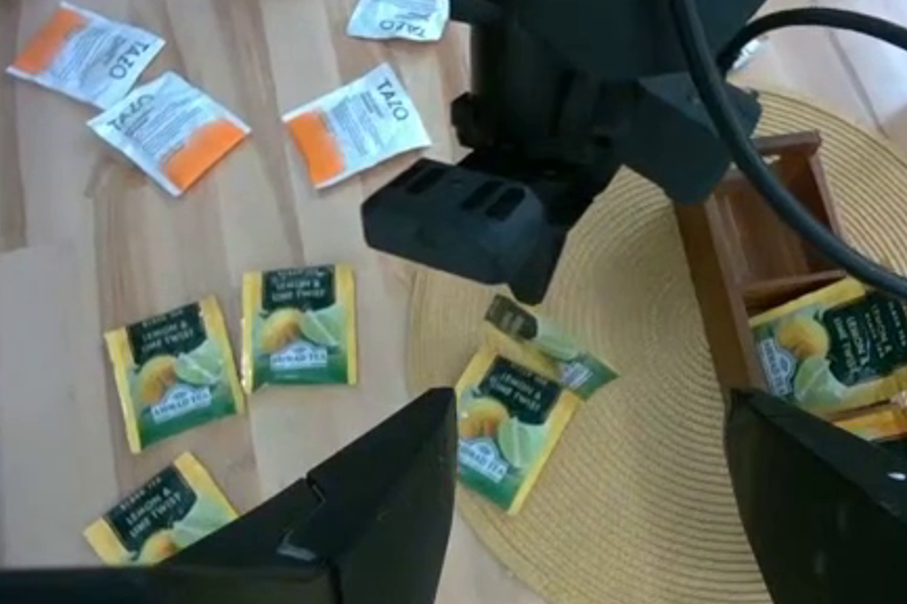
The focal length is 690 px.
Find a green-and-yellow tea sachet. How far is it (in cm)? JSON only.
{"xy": [300, 326], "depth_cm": 40.3}
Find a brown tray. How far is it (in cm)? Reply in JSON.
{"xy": [757, 267], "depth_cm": 41.3}
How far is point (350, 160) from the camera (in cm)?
44.2
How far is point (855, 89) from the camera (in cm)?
48.3
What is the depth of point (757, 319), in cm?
38.7
